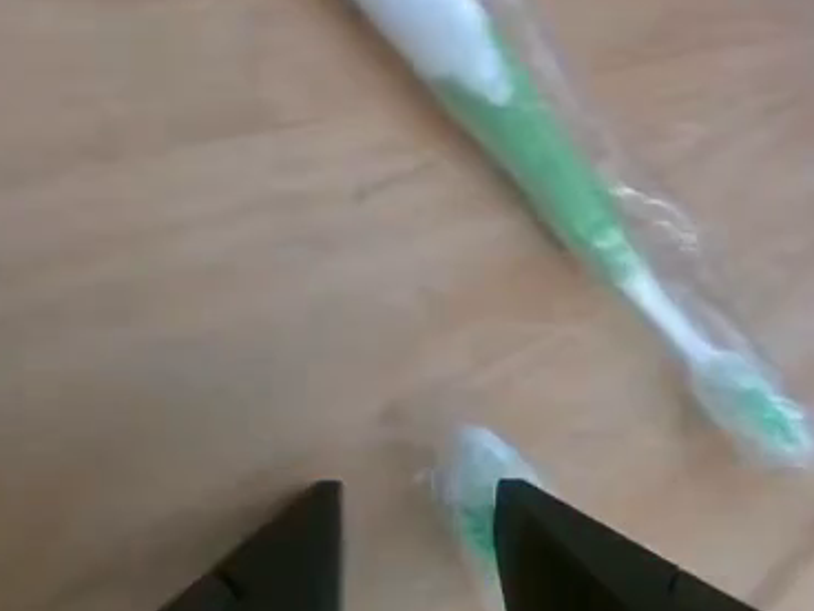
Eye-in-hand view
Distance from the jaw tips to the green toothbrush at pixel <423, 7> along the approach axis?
2.6 cm
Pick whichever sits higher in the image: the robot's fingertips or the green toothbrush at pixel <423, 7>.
the green toothbrush at pixel <423, 7>
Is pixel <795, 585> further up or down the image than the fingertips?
down
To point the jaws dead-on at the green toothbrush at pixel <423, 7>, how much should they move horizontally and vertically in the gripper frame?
0.1 cm to the right and 7.2 cm up
